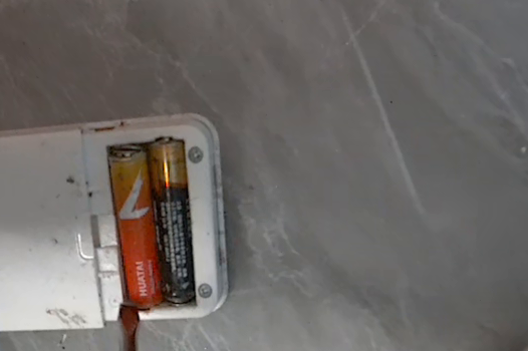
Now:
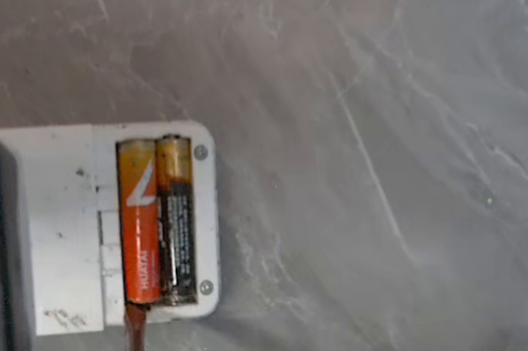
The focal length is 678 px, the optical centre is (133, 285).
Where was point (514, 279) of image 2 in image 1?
out of view
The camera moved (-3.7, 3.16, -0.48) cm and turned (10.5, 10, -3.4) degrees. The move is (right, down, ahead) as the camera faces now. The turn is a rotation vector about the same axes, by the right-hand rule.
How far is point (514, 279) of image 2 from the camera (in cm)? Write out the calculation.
Match in image 1: out of view, so can't triangulate
Estimated depth ≈ 20.6 cm
